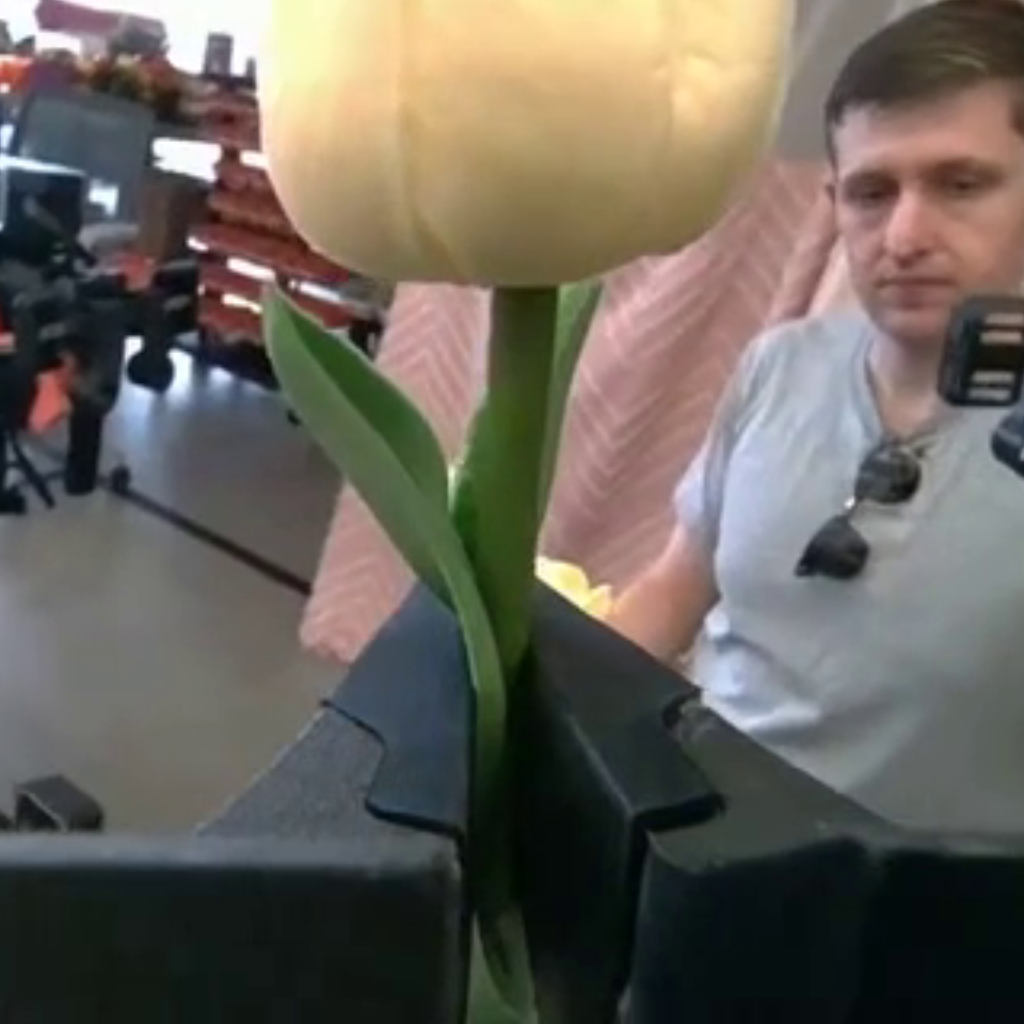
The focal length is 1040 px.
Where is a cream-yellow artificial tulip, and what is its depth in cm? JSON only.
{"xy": [526, 59], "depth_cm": 7.2}
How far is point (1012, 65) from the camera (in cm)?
68.9
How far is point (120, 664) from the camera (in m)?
2.308
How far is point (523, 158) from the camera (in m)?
0.074
